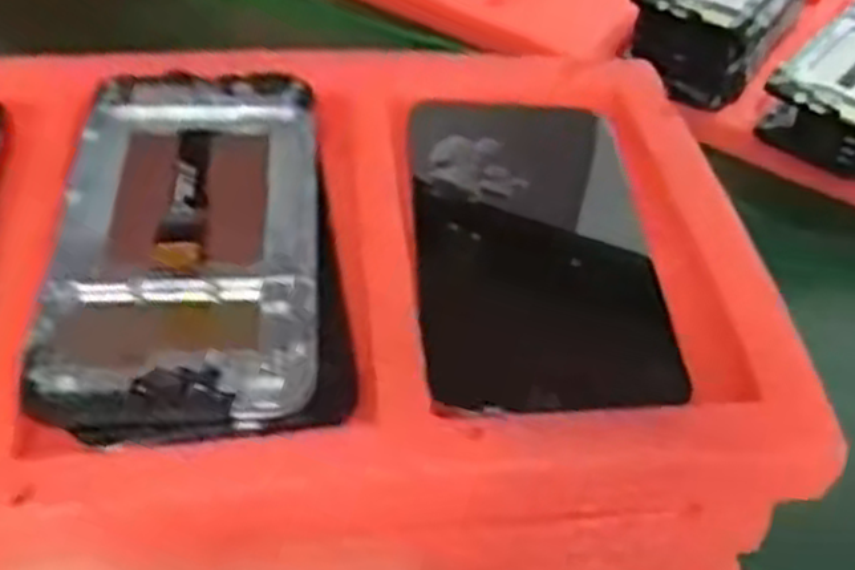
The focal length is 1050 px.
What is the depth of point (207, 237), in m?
0.314
